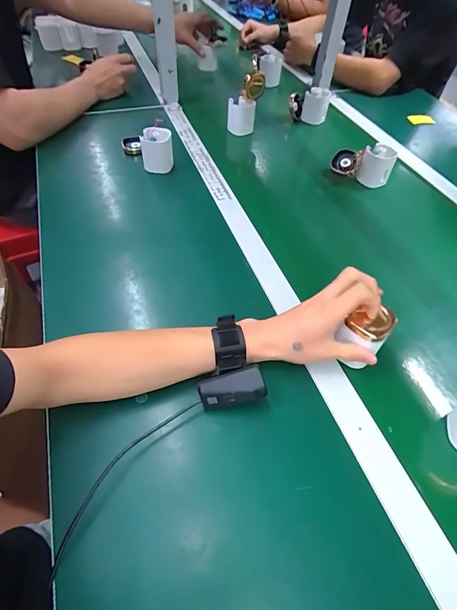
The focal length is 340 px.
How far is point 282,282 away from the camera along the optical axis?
54.3cm

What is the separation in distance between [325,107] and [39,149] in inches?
25.25

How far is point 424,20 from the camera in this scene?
867 millimetres

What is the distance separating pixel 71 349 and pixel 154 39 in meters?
1.135

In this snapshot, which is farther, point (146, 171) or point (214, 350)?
point (146, 171)

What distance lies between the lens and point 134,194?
24.23 inches

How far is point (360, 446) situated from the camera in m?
0.365

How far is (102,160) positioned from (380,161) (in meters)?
0.533

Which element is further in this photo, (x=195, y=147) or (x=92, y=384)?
(x=195, y=147)

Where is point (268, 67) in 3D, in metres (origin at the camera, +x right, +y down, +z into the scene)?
(0.107, -0.636, 0.925)

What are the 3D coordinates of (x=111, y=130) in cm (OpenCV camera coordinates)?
(-24.4, -36.6, 72.2)

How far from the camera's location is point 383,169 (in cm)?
65.1

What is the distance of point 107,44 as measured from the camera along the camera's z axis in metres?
1.022

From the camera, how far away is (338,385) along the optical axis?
0.403 metres

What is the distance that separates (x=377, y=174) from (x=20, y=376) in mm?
664

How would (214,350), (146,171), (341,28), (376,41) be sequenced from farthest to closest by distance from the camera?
(376,41) > (341,28) > (146,171) > (214,350)

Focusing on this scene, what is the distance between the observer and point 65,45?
3.479 ft

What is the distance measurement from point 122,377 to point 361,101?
994 mm

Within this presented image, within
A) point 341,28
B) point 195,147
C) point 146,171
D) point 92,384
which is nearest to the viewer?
point 92,384

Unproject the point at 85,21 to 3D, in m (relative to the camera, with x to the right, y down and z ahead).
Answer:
(-0.395, -0.784, 0.955)

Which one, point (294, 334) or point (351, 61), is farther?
point (351, 61)

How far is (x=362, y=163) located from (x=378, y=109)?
43.0 centimetres

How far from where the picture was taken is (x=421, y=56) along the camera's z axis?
36.26 inches
